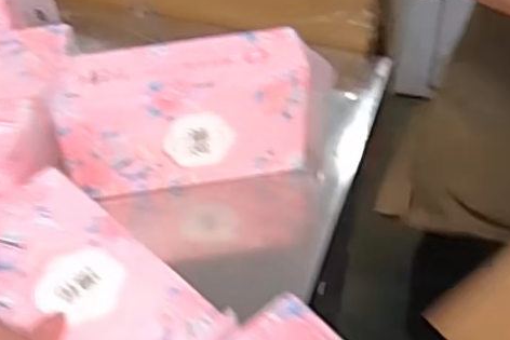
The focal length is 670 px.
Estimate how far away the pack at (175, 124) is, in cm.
71.3
